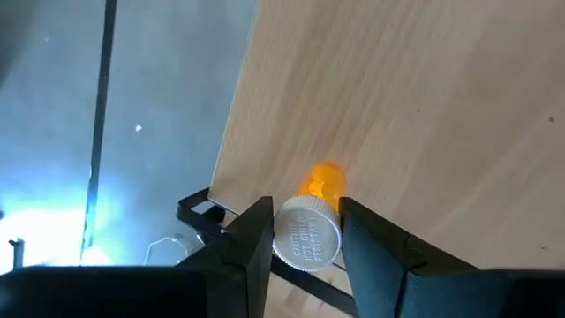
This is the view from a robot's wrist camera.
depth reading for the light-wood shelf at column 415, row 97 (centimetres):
14
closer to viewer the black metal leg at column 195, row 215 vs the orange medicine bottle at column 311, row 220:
orange medicine bottle
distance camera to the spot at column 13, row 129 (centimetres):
143
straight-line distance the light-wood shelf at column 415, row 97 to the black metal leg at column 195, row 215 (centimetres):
14
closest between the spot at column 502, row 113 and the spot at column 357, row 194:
spot at column 502, row 113
